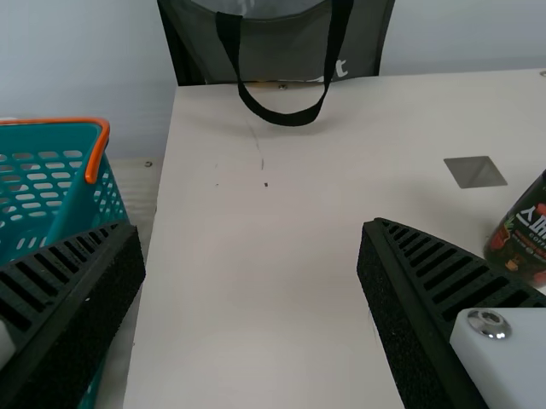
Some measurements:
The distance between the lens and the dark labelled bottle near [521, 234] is 0.278 metres.
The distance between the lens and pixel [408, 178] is 0.407 metres.
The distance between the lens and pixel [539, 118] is 0.478 metres.
